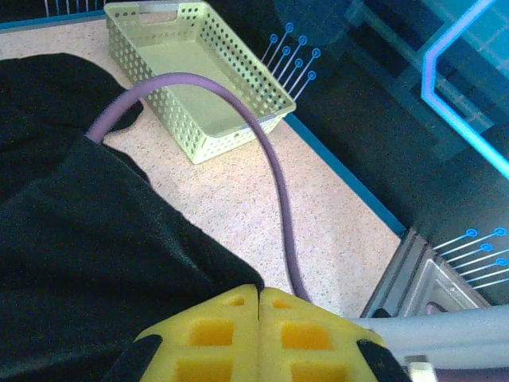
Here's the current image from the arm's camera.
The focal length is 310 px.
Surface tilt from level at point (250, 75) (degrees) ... 85°
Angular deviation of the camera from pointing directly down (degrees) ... 40°
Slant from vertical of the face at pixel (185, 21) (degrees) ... 3°
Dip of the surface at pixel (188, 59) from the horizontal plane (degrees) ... 1°
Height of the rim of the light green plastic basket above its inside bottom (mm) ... 78 mm
